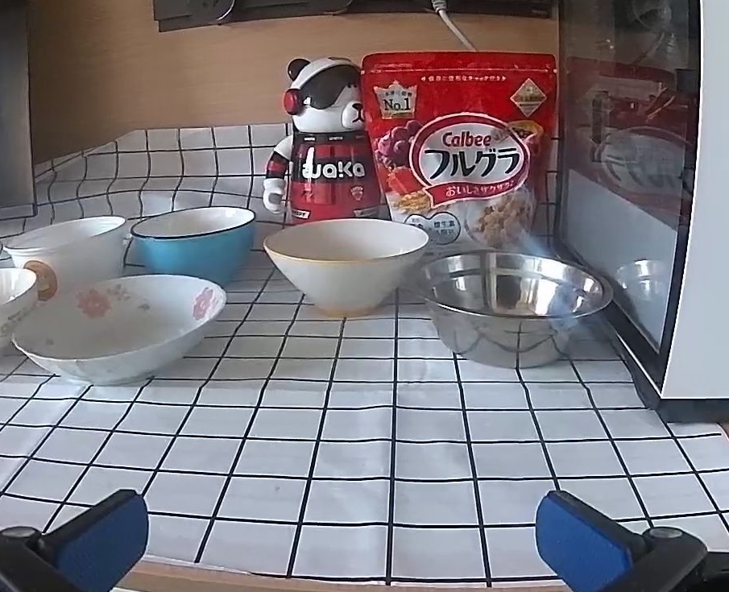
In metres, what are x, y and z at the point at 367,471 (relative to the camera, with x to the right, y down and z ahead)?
(0.002, 0.102, 0.342)

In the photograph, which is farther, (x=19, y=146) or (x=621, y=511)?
(x=19, y=146)

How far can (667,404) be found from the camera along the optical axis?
0.37m

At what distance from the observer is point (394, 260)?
1.673 ft

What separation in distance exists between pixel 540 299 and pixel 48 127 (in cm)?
70.0

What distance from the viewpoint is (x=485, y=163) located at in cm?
63.6

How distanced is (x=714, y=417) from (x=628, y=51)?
0.29 m

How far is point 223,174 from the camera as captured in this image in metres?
0.77

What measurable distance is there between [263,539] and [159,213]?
545 mm

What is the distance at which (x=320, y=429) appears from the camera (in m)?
0.39

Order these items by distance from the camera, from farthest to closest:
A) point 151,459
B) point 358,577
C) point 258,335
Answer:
point 258,335, point 151,459, point 358,577

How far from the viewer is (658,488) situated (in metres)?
0.31

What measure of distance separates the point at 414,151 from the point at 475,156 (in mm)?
70

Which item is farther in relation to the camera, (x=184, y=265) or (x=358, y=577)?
(x=184, y=265)

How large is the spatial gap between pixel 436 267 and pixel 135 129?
47.8cm

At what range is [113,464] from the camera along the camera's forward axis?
1.137 feet

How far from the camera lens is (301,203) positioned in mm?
646

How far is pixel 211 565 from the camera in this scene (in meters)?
0.27

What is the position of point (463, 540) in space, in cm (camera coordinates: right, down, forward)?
(5.2, 12.3, 28.5)

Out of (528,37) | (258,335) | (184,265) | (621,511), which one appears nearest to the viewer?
(621,511)

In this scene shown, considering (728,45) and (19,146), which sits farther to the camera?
(19,146)

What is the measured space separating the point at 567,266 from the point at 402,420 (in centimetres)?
23.7

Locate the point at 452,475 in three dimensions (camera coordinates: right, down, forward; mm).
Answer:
(52, 104, 337)
